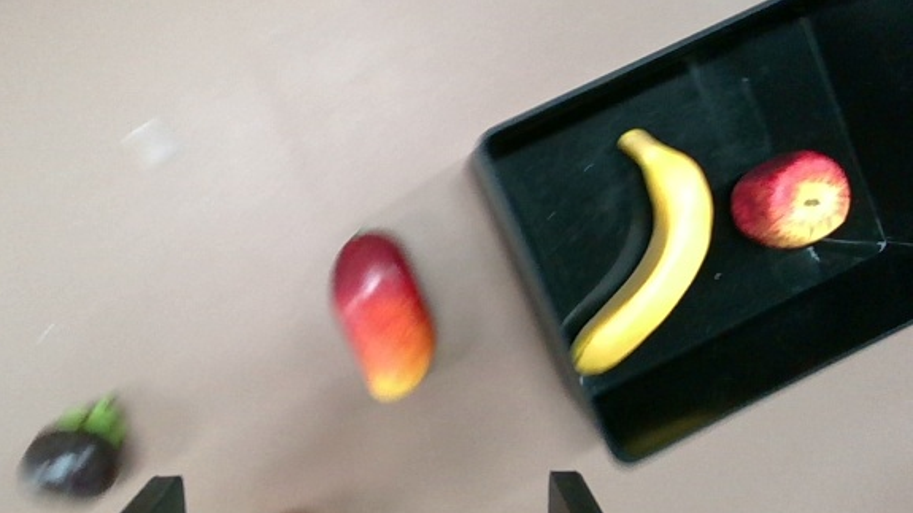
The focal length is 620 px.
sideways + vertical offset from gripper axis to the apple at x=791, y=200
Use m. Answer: Go 0.286 metres right and 0.076 metres up.
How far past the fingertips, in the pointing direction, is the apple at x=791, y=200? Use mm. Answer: About 286 millimetres, forward only.
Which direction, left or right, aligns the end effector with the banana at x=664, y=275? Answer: Pretty sure it's right.
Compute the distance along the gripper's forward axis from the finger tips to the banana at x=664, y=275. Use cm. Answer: About 29.5 centimetres along the axis.
